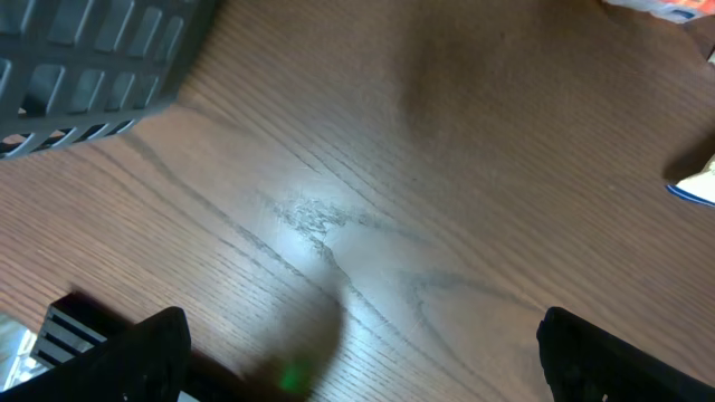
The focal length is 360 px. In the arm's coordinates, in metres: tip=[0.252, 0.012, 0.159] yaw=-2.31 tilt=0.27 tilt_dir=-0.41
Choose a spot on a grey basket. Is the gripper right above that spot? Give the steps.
Grey basket: pixel (97, 54)
Where the gripper would land: (380, 202)
Offset right in the image ≈ -0.122 m
Offset up in the image ≈ 0.082 m
Image right, in the arm's axes = (cos(yaw), sin(yaw)) = (cos(-2.31), sin(-2.31)) = (-0.674, -0.739)
Image up, in the arm's axes = (-sin(yaw), cos(yaw)) = (0.739, -0.674)
Move = offset right × image right + offset up × image up = -0.122 × (-0.674, -0.739) + 0.082 × (0.739, -0.674) = (0.143, 0.035) m
Target = tip + move = (0.252, 0.012) + (0.143, 0.035) = (0.395, 0.047) m
Distance to move = √(0.143² + 0.035²) = 0.147 m
Lined up (within 0.02 m)? 0.147 ≥ 0.02, so no
